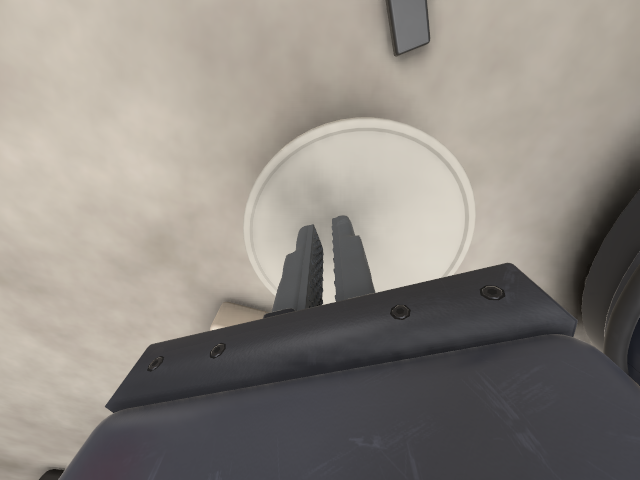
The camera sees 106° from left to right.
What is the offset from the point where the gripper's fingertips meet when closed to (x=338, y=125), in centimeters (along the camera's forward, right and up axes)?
(-1.4, 0.6, 6.3)

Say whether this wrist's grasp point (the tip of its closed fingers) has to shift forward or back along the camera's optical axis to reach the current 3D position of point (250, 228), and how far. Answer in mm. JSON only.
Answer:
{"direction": "forward", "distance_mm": 21}

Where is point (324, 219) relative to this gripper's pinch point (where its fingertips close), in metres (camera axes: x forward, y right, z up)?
(0.018, -0.002, 0.011)

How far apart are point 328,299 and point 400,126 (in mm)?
143

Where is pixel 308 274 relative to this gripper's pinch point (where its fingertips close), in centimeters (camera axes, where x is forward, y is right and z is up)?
(-4.8, -1.0, -1.9)

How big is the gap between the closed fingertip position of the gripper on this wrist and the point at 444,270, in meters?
0.11

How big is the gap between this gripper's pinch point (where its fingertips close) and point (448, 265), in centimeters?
10.7

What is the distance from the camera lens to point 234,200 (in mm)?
293

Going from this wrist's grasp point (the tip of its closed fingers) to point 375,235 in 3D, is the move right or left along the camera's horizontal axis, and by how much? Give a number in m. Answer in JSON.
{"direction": "right", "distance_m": 0.036}

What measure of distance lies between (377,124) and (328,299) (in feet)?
0.46

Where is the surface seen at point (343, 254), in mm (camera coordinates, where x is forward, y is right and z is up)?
(110, 11, -7)

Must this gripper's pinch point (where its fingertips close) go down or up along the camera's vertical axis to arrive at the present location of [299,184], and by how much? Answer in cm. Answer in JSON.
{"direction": "up", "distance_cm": 3.3}

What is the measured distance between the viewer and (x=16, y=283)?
0.36m

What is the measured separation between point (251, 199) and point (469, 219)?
15.3 centimetres

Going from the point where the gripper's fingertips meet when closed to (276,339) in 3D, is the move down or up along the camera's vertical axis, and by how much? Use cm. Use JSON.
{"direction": "down", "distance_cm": 3.0}

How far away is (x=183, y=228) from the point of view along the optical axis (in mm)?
313

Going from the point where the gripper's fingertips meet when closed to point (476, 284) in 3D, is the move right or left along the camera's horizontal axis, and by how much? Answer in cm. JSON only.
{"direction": "right", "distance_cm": 3.3}

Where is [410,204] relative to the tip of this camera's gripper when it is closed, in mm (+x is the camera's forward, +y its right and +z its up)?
(12, 58, 21)

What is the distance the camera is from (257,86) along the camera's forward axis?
0.23m

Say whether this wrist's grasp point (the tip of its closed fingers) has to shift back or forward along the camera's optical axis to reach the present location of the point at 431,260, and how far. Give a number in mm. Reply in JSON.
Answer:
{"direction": "forward", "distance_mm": 35}
